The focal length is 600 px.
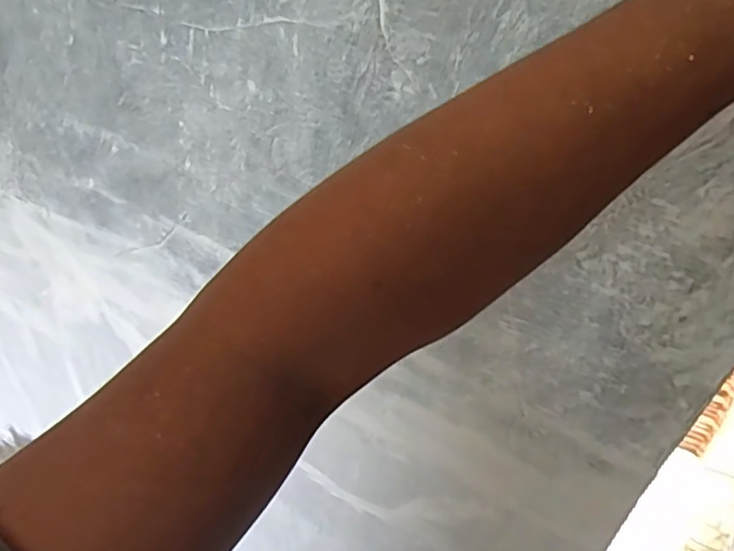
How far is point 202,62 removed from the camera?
1.688 feet

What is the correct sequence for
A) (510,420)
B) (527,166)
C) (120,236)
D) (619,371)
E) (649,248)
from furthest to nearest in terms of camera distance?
1. (120,236)
2. (510,420)
3. (619,371)
4. (649,248)
5. (527,166)

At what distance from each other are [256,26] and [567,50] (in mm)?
344

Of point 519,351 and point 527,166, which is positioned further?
point 519,351

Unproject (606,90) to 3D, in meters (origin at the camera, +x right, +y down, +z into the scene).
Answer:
(0.076, -0.059, 0.187)

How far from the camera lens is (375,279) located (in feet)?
0.680

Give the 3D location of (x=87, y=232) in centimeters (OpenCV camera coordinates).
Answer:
(-36.2, -5.7, 76.6)

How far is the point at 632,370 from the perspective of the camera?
18.86 inches

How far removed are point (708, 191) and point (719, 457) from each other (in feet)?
5.853

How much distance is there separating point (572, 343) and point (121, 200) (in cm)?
51.0

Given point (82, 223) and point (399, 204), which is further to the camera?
point (82, 223)

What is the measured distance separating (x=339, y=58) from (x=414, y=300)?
0.297 m

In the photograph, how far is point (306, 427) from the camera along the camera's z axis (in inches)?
9.19

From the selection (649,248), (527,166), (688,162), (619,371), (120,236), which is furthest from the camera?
(120,236)

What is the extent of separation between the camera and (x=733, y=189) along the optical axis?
36.8 cm

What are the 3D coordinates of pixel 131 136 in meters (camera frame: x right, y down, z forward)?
(-0.249, -0.147, 0.616)

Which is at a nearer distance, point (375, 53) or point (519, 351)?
point (375, 53)

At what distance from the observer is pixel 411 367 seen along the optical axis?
0.599 meters

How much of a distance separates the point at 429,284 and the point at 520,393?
1.216 ft

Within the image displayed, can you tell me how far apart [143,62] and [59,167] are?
0.238m

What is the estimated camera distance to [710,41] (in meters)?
0.180

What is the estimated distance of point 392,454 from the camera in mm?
693

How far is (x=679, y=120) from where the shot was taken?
195 mm
